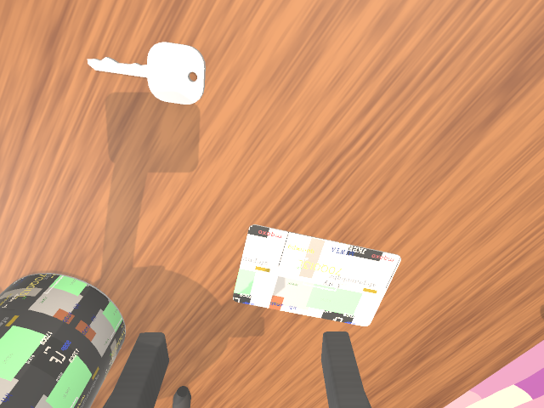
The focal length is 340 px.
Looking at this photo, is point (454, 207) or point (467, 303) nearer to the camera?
point (454, 207)

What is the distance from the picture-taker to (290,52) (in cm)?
14.3

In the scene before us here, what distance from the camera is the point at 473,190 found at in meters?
0.169

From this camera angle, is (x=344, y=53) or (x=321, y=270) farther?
(x=321, y=270)

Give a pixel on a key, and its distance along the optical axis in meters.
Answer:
(165, 71), 0.144 meters

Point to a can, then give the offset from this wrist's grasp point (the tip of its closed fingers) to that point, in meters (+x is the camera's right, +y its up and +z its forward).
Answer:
(56, 342), offset (-0.092, -0.013, 0.037)

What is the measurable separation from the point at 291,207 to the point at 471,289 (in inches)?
4.62

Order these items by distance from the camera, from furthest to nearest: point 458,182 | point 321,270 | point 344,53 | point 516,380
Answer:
point 516,380, point 321,270, point 458,182, point 344,53

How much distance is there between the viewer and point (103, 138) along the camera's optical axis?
0.161 m

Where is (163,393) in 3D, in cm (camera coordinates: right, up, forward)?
(-7.7, -13.4, 23.9)

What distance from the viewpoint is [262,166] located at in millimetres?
165

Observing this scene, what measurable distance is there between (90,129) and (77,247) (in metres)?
0.070

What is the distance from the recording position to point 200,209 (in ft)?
0.577

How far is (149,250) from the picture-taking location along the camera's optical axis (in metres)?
0.187

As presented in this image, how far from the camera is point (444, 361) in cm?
22.2

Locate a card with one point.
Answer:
(313,275)

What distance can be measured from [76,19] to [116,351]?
17.2 centimetres

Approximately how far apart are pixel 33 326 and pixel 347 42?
19.1 cm

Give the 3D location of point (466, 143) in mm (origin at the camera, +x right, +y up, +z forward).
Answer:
(91, 29, 159)

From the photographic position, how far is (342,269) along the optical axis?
19.0cm
